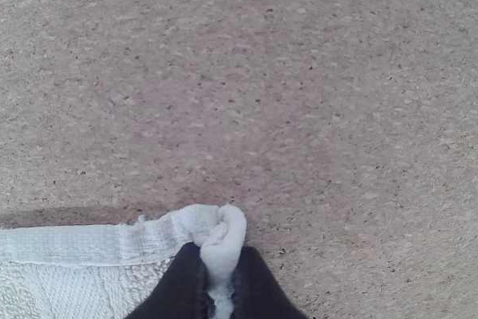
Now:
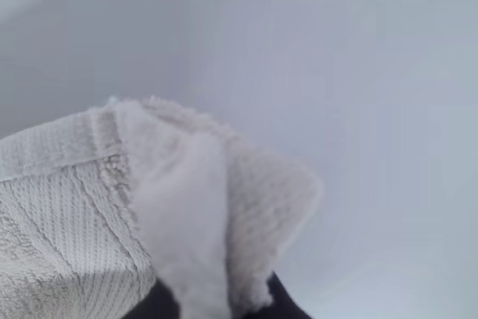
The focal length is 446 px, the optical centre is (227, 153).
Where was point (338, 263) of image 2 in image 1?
out of view
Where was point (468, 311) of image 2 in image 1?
out of view
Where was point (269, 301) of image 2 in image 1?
on the gripper
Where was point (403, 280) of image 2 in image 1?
out of view
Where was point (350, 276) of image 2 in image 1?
out of view
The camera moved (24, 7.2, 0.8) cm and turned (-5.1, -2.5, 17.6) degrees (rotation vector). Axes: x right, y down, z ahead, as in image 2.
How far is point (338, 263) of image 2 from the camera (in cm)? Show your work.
Match in image 1: out of view, so can't triangulate
Estimated depth: about 11.8 cm
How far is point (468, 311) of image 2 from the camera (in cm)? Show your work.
Match in image 1: out of view, so can't triangulate
Estimated depth: about 12.2 cm
